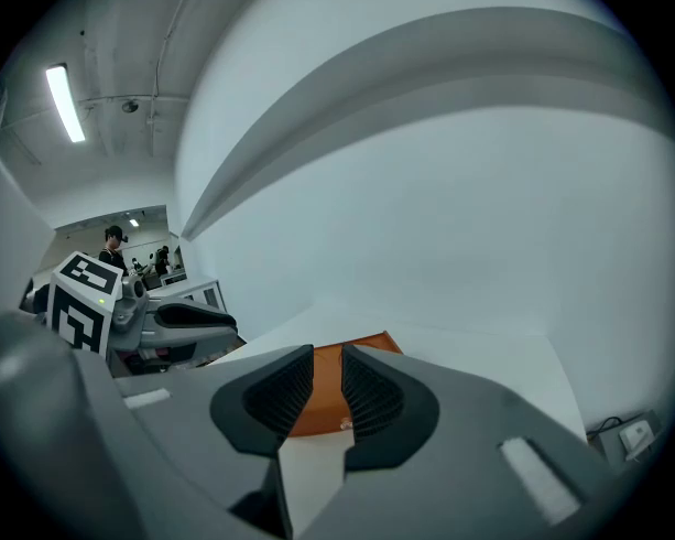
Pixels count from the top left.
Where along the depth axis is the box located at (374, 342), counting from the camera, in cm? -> Around 31.7 cm
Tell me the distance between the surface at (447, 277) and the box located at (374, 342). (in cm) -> Around 24.9 cm
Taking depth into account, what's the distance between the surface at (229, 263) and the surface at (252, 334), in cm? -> Around 67.4 cm
